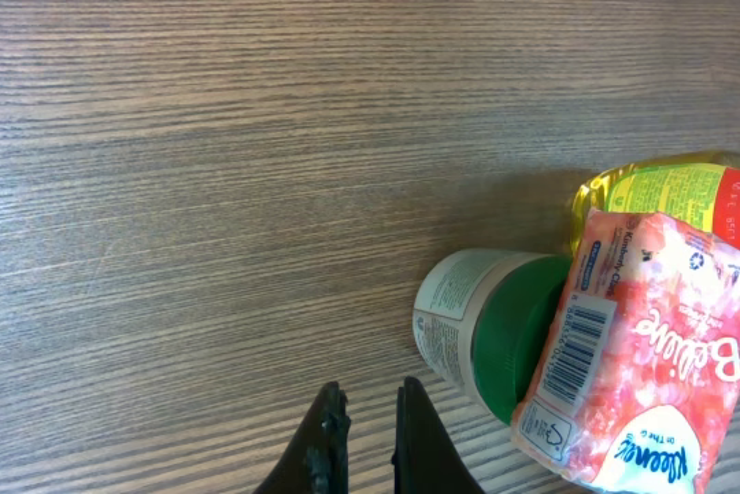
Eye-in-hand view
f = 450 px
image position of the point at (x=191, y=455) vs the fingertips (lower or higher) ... lower
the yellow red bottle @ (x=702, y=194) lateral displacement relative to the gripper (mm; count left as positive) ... -131
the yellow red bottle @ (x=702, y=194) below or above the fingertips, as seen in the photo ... above
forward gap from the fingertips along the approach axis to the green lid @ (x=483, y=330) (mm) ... 54
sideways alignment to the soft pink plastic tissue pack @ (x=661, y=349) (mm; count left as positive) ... -78
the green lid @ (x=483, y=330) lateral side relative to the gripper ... right
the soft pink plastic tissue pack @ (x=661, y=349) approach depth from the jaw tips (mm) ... 24
